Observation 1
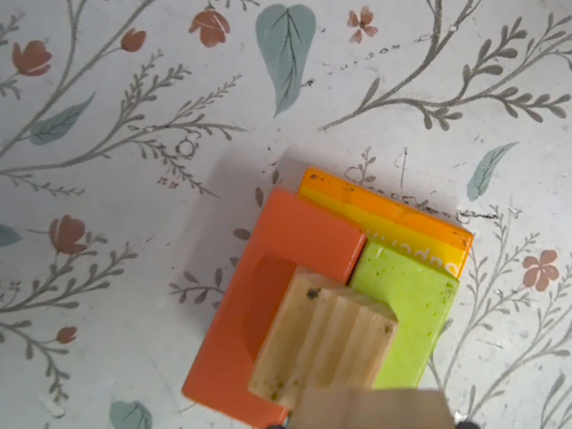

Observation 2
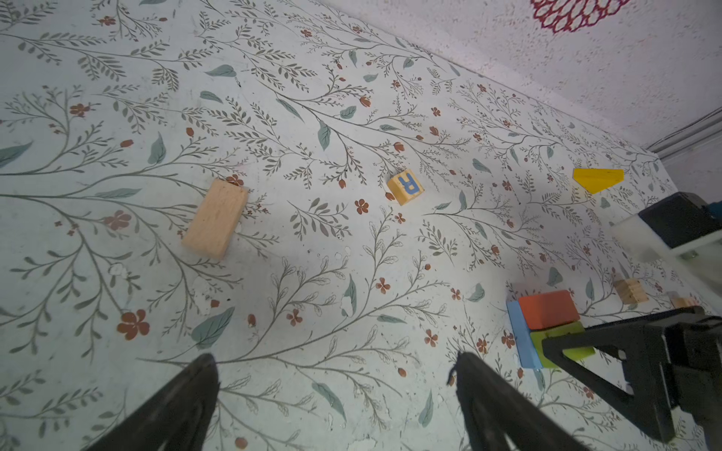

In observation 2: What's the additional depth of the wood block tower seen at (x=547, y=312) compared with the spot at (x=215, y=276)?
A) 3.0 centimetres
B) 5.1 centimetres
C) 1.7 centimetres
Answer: B
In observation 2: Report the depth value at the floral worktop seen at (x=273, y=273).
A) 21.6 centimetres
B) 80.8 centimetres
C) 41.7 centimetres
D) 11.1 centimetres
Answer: A
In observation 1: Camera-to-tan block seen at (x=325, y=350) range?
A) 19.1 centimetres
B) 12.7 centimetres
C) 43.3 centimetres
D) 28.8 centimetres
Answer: B
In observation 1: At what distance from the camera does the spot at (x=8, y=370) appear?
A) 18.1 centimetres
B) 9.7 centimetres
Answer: A
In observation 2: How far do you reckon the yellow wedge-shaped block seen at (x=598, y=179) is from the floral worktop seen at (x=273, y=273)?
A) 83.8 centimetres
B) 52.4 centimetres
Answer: B
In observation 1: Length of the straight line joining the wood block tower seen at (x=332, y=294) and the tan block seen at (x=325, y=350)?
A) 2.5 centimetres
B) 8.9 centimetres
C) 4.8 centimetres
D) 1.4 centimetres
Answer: D
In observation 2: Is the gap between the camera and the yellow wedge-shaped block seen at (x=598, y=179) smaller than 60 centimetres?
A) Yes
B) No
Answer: A
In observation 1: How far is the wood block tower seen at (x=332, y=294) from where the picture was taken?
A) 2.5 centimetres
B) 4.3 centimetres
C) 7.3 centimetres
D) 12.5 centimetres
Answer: D
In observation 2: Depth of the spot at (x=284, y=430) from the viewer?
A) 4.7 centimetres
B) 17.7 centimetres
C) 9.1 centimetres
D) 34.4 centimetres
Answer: B
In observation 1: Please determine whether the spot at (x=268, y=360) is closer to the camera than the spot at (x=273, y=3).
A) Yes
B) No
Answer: A
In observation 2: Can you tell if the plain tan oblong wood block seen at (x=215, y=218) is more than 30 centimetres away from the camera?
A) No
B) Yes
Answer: A
